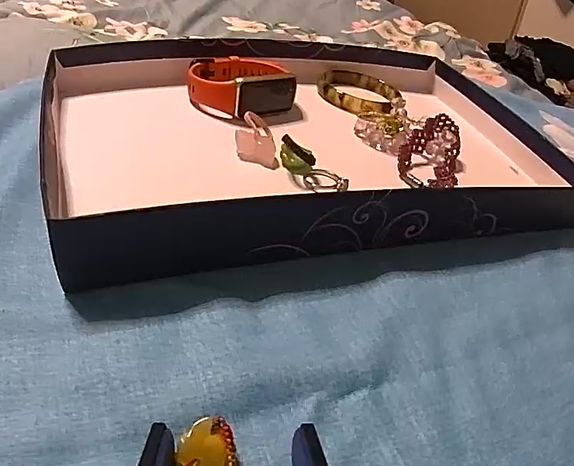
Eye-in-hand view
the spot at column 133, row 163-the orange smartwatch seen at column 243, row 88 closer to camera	the spot at column 133, row 163
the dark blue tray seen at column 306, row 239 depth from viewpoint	7.2 inches
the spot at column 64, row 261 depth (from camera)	5.7 inches
